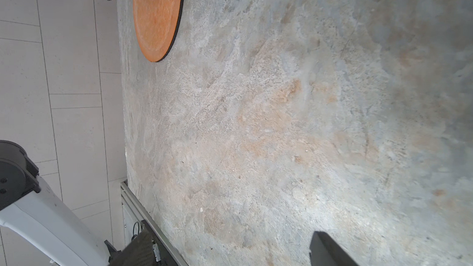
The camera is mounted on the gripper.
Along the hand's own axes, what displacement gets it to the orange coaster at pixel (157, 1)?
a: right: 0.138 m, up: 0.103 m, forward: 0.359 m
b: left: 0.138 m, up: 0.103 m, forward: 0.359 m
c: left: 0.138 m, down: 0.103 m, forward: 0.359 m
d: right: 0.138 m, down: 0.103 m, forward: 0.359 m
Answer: b
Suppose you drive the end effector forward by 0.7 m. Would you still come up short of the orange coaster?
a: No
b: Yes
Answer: a
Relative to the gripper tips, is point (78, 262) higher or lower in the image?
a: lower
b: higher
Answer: a
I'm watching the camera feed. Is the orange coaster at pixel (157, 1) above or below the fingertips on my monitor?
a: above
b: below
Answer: a
